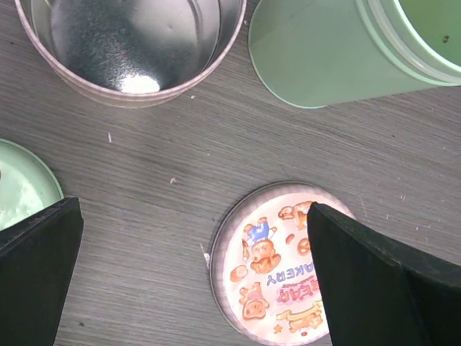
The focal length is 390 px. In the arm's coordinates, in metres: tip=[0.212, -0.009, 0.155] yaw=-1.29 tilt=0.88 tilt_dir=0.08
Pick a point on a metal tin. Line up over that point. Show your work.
Metal tin: pixel (263, 280)
Spot straight below the gripper: (147, 182)
Error right in the picture ~ 0.090 m
Error up in the picture ~ -0.076 m
Picture right, in the arm's axes = (cos(yaw), sin(yaw)) = (cos(-1.29), sin(-1.29)) = (0.277, -0.961)
Picture up, in the arm's axes = (-sin(yaw), cos(yaw)) = (0.961, 0.277)
Move = error right * picture right + error up * picture up = 0.090 * (0.277, -0.961) + (-0.076) * (0.961, 0.277) = (-0.048, -0.108) m
Target = tip + move = (0.212, -0.009) + (-0.048, -0.108) = (0.164, -0.117) m
Distance to move = sqrt((-0.048)**2 + (-0.108)**2) = 0.118 m
Lined up to begin with (within 0.02 m)? 0.118 >= 0.02, so no
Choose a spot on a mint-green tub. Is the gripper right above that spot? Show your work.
Mint-green tub: pixel (394, 9)
Spot straight below the gripper: (147, 182)
Error right in the picture ~ 0.084 m
Error up in the picture ~ 0.083 m
Picture right, in the arm's axes = (cos(yaw), sin(yaw)) = (cos(-1.29), sin(-1.29)) = (0.277, -0.961)
Picture up, in the arm's axes = (-sin(yaw), cos(yaw)) = (0.961, 0.277)
Move = error right * picture right + error up * picture up = 0.084 * (0.277, -0.961) + 0.083 * (0.961, 0.277) = (0.103, -0.058) m
Target = tip + move = (0.212, -0.009) + (0.103, -0.058) = (0.315, -0.067) m
Distance to move = sqrt(0.103**2 + (-0.058)**2) = 0.118 m
Lined up (within 0.02 m)? 0.118 >= 0.02, so no
